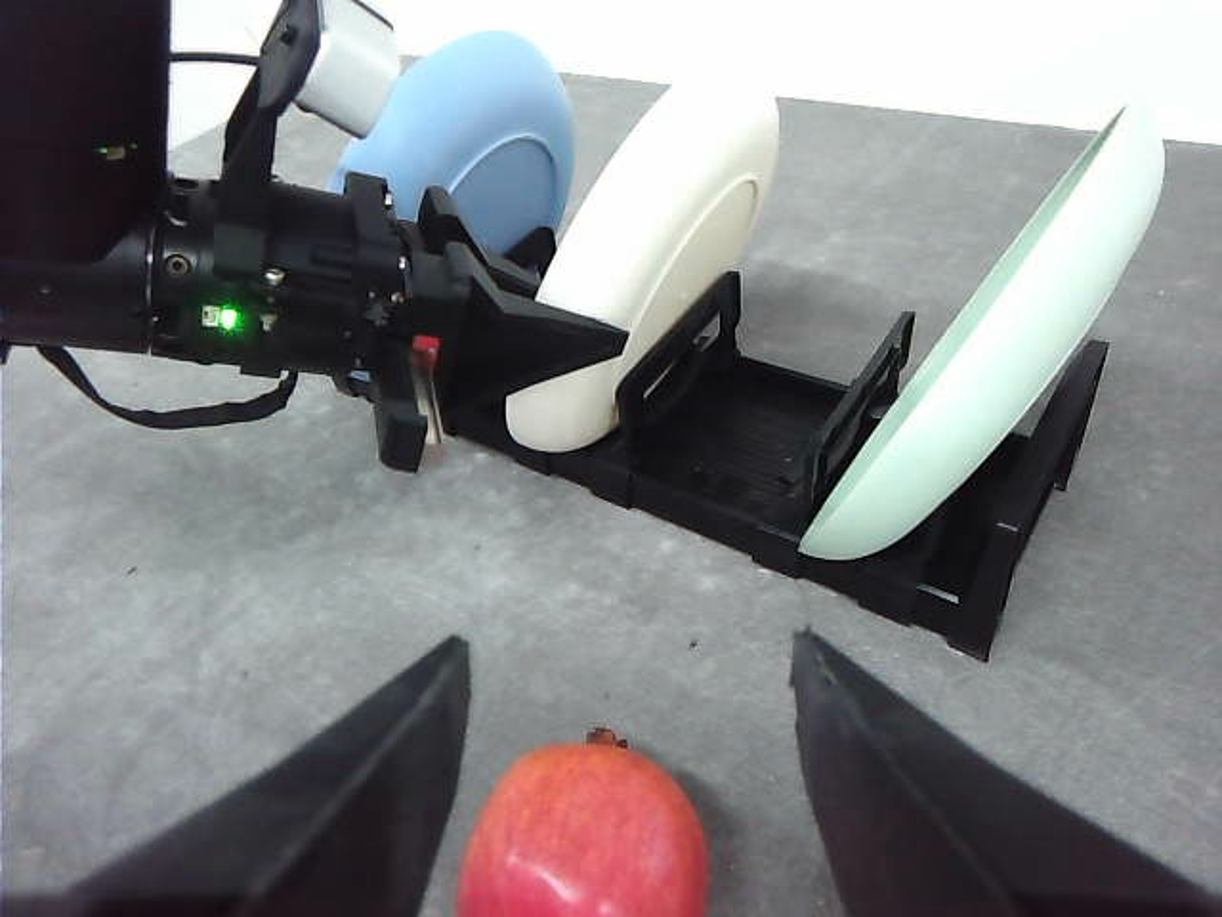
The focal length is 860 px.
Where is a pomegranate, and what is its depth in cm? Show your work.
Location: (583, 831)
Edges: (478, 822), (701, 822)
Size in pixels = 701 - 478 = 223 px
Actual size ~ 6.9 cm
Distance from the camera = focal length * actual size / size in pixels = 860 * 6.9 / 223 = 26.6 cm
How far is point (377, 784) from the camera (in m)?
0.087
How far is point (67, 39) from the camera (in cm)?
22.0
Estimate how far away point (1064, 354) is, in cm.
25.4
